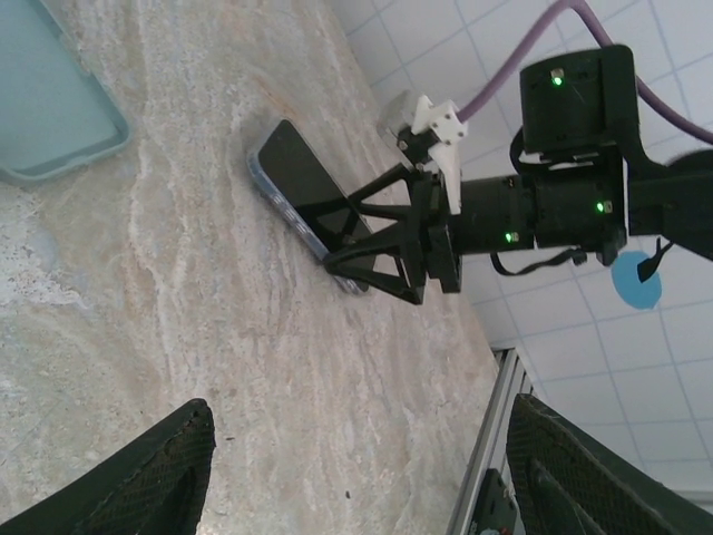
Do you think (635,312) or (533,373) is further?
(533,373)

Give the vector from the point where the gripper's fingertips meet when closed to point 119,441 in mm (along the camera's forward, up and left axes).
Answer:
(112, -50, 115)

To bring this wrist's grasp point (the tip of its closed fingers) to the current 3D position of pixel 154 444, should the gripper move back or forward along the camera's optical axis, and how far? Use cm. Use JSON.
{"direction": "back", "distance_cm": 2.4}

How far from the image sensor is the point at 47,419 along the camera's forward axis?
18.8 cm

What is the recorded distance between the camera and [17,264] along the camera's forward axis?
0.639 feet

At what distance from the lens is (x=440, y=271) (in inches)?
12.12

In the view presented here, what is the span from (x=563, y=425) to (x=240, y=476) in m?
0.225

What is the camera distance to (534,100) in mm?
254

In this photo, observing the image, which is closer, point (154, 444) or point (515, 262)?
point (154, 444)

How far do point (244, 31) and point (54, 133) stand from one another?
0.662 ft

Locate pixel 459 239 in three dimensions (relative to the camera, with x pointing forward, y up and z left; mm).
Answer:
(311, 22, -74)

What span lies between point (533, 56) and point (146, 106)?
0.424 metres

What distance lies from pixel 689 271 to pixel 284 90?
1.662 ft

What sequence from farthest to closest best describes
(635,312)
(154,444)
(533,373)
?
(533,373) > (635,312) > (154,444)

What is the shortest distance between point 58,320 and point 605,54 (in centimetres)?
31.2

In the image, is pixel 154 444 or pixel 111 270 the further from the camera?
pixel 111 270

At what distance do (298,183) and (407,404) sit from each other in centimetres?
22.2

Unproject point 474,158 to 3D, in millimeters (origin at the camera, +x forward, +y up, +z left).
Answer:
(571, 145, -155)

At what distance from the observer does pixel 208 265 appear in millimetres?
275

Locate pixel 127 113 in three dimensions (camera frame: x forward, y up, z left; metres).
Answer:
(0.259, 0.094, 0.136)

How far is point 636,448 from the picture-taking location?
0.647 meters

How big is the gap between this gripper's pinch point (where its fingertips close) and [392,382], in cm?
30.8

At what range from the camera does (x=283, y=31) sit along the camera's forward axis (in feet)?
1.344

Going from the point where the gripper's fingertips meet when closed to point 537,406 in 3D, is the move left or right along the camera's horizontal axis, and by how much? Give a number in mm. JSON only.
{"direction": "right", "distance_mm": 34}

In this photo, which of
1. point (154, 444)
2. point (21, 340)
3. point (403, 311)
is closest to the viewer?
point (154, 444)

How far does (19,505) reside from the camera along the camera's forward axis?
0.570 feet

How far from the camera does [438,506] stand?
0.399 meters
